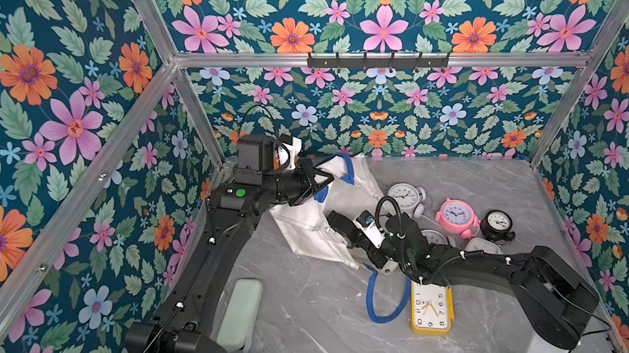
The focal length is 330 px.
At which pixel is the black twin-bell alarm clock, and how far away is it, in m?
(494, 226), 1.007 m
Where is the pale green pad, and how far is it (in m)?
(240, 316), 0.847 m
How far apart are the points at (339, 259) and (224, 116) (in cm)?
66.5
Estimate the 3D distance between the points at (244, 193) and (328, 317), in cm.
48.6
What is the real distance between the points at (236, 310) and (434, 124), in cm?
84.8
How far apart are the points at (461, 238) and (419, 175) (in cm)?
28.8
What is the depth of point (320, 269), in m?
0.965
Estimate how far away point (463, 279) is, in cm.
61.9
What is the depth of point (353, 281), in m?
0.938
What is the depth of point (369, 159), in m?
1.261
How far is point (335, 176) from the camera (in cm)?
74.0
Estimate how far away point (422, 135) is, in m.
1.189
